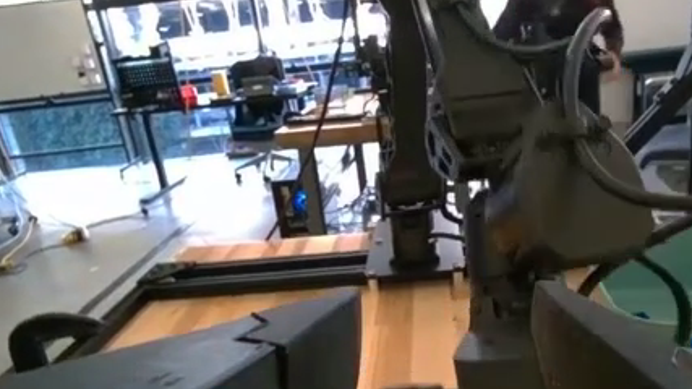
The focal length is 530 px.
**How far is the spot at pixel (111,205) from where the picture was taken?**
4.11 m

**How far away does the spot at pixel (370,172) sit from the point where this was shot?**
3.18 m

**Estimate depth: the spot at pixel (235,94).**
3.88 m

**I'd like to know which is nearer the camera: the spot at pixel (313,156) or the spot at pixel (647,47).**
the spot at pixel (313,156)

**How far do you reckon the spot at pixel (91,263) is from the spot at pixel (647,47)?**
4.25 m

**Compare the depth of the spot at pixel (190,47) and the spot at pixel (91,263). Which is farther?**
the spot at pixel (190,47)

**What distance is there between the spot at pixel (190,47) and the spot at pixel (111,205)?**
1.41 m

